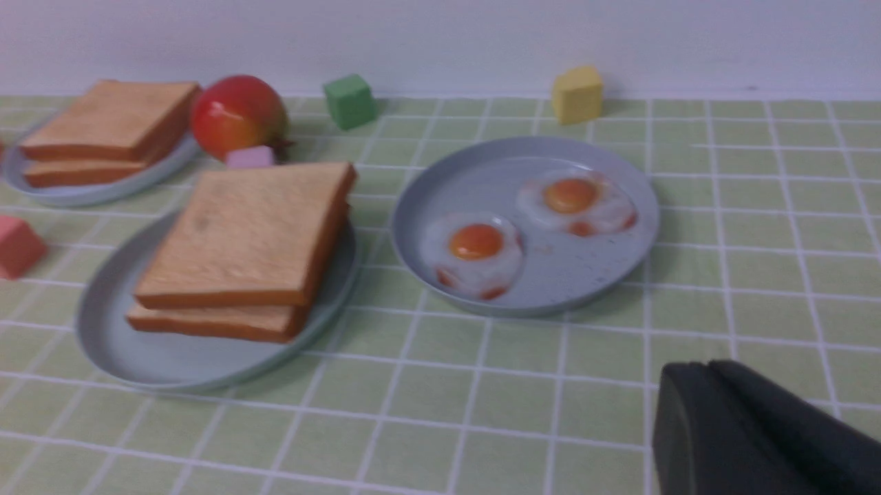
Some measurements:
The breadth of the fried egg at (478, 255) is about 7.1 centimeters.
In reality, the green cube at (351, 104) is 4.1 centimeters wide.
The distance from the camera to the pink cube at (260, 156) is 50.0 centimeters.
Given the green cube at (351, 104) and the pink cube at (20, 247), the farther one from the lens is the green cube.
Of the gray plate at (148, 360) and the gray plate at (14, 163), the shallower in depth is the gray plate at (148, 360).
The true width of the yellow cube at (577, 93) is 4.2 centimeters.
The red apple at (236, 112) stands 7.2 centimeters high.
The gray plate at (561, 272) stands 1.6 centimeters high.
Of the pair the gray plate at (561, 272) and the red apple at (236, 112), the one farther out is the red apple.
